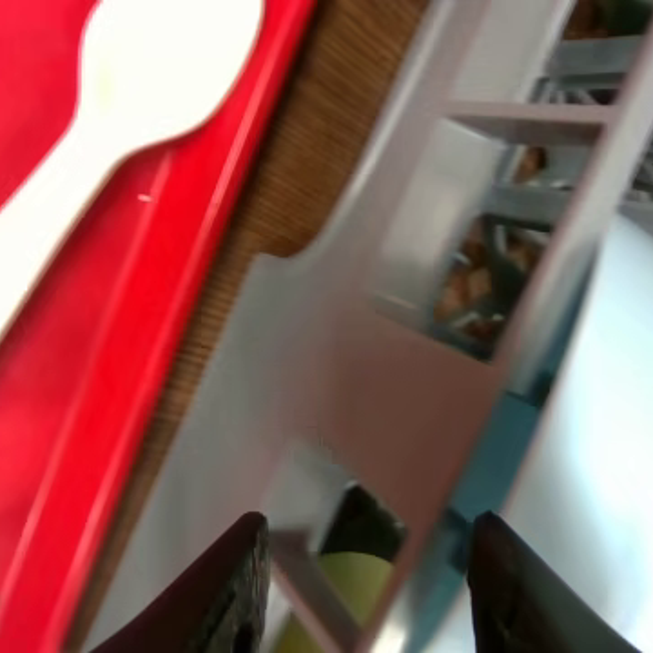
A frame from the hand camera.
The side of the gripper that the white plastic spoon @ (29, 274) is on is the left.
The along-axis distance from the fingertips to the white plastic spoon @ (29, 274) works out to 2 in.
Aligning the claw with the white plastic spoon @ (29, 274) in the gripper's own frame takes 3 in to the left and 1 in up.
